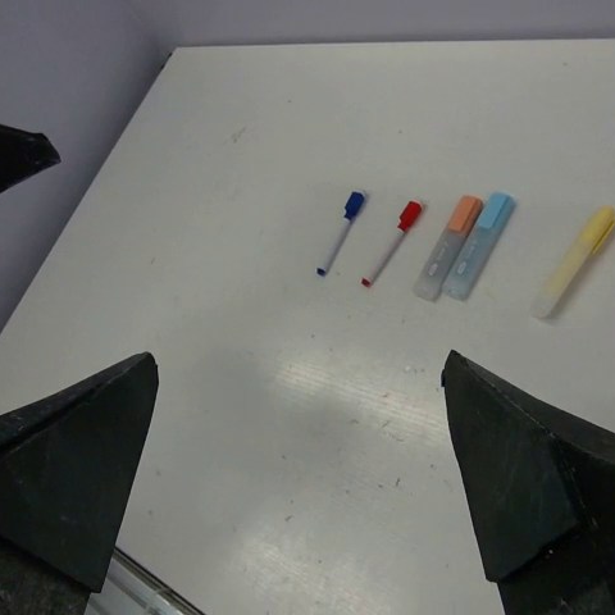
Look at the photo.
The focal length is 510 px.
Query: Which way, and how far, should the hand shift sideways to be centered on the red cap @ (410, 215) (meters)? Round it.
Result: 0.10 m to the right
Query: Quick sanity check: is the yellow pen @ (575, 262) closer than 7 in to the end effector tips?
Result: No
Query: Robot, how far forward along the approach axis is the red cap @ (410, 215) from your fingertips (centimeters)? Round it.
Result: 34 cm
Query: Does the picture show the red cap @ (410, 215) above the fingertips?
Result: Yes
